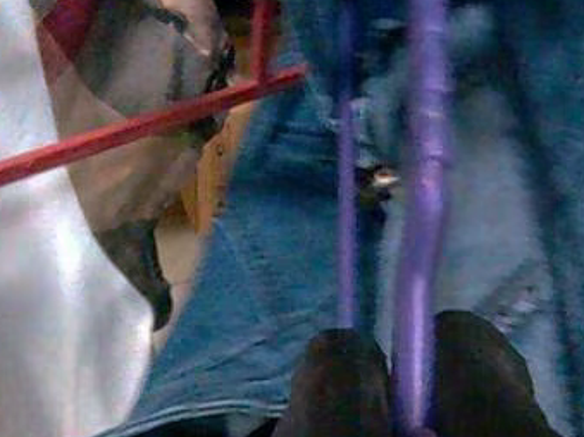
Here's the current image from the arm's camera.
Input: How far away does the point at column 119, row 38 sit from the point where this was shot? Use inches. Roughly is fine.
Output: Looks like 11 inches.
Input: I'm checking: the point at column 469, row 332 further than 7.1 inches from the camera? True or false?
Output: False
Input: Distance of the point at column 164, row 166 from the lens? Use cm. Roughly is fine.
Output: Maybe 31 centimeters.
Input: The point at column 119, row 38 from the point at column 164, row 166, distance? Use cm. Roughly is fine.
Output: Estimated: 6 centimeters.
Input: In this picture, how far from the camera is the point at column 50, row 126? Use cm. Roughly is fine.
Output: Close to 26 centimeters.
